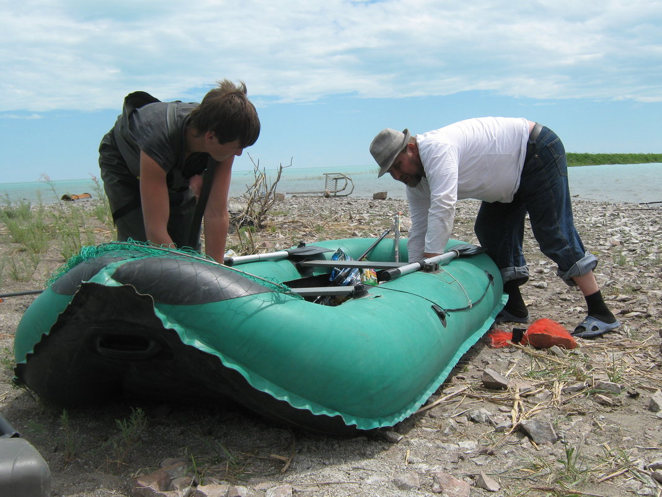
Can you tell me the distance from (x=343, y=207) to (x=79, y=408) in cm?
1046

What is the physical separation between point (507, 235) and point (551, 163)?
2.27ft

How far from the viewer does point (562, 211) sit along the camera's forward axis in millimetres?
3613

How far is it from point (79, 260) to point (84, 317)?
364 mm

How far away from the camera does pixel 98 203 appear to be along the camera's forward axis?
14.7m

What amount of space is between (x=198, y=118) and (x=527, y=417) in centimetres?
205

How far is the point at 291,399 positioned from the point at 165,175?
131 cm

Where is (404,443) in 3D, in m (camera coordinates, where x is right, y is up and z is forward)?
(0.31, -0.82, 2.30)

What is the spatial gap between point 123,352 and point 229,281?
471 mm

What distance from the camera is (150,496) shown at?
1.83 metres

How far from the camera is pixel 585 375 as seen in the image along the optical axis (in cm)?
291

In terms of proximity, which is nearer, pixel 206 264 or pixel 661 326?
pixel 206 264

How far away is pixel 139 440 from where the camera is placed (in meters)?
2.27

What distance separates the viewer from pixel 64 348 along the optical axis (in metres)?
2.11

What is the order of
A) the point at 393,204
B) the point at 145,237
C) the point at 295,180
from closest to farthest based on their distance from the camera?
1. the point at 145,237
2. the point at 393,204
3. the point at 295,180

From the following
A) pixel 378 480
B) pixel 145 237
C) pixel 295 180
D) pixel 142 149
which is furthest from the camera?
pixel 295 180

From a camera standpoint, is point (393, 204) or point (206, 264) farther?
point (393, 204)

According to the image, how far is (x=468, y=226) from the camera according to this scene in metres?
9.15

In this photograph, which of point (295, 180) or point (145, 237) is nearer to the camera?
point (145, 237)

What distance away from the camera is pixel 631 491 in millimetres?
1880

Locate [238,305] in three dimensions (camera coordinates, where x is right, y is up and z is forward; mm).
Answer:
(-349, -215, 2070)

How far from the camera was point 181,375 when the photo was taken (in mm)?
2168

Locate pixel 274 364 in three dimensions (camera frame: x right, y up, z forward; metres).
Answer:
(-0.21, -0.43, 2.04)
